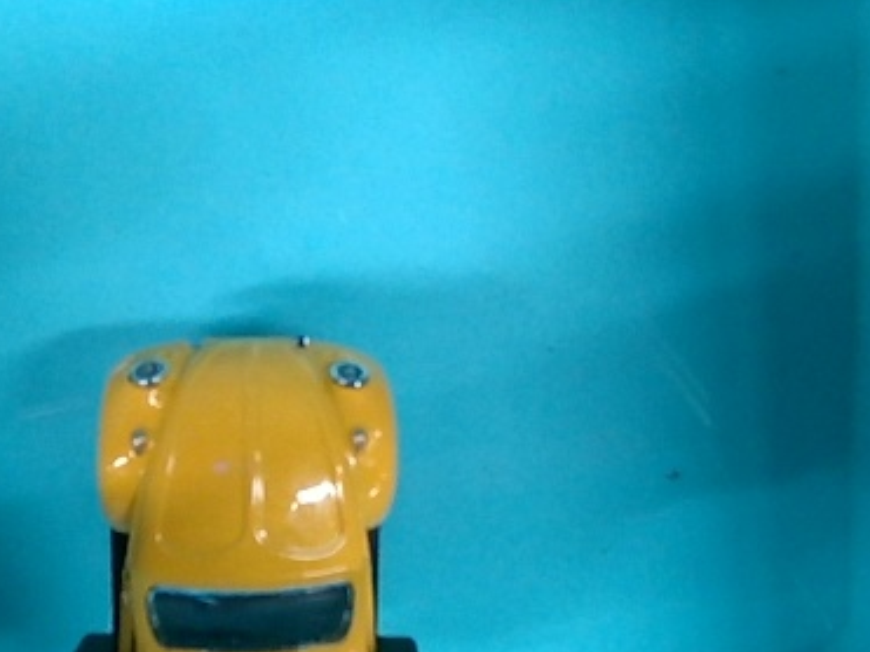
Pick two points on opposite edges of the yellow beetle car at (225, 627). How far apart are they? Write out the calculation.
True size ≈ 3.7 cm
Opposite edges: (118, 627), (374, 627)
Size in pixels = 374 - 118 = 256 px
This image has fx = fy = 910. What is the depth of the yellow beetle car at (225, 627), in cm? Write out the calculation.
Distance from the camera = focal length × true size / size in pixels = 910 × 3.7 / 256 = 13.2 cm
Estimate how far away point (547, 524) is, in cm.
21.7
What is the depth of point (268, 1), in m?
0.153
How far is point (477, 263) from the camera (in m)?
0.180
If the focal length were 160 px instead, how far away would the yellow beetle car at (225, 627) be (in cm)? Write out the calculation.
Distance from the camera = focal length × true size / size in pixels = 160 × 3.7 / 256 = 2.3 cm
